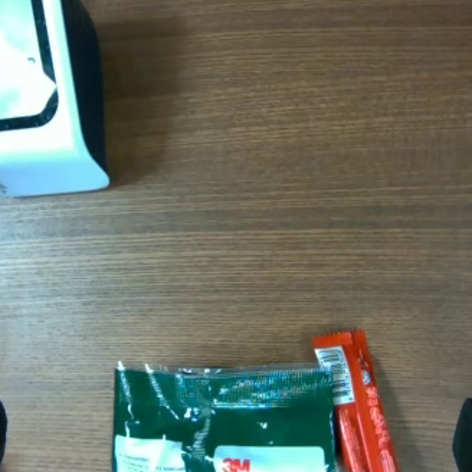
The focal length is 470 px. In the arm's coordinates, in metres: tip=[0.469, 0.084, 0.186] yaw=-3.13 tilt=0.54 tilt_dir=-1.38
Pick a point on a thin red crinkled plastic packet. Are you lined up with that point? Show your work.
Thin red crinkled plastic packet: pixel (341, 348)
Going straight down, the gripper lands at: (266, 337)
Gap right in the picture ~ 0.044 m
Gap up in the picture ~ -0.005 m
Picture right, in the arm's axes = (cos(yaw), sin(yaw)) = (cos(-3.13), sin(-3.13)) = (-1.000, -0.012)
Picture up, in the arm's axes = (-sin(yaw), cos(yaw)) = (0.012, -1.000)
Move = gap right * picture right + gap up * picture up = 0.044 * (-1.000, -0.012) + (-0.005) * (0.012, -1.000) = (-0.044, 0.004) m
Target = tip + move = (0.469, 0.084) + (-0.044, 0.004) = (0.425, 0.088) m
Distance to move = sqrt((-0.044)**2 + 0.004**2) = 0.044 m
Lined up (within 0.02 m)? 0.044 >= 0.02, so no
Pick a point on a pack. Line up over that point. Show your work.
Pack: pixel (223, 430)
Going straight down, the gripper lands at: (266, 337)
Gap right in the picture ~ -0.024 m
Gap up in the picture ~ -0.050 m
Picture right, in the arm's axes = (cos(yaw), sin(yaw)) = (cos(-3.13), sin(-3.13)) = (-1.000, -0.012)
Picture up, in the arm's axes = (-sin(yaw), cos(yaw)) = (0.012, -1.000)
Move = gap right * picture right + gap up * picture up = -0.024 * (-1.000, -0.012) + (-0.050) * (0.012, -1.000) = (0.023, 0.050) m
Target = tip + move = (0.469, 0.084) + (0.023, 0.050) = (0.492, 0.134) m
Distance to move = sqrt(0.023**2 + 0.050**2) = 0.055 m
Lined up before the move (within 0.02 m)? 0.055 >= 0.02, so no
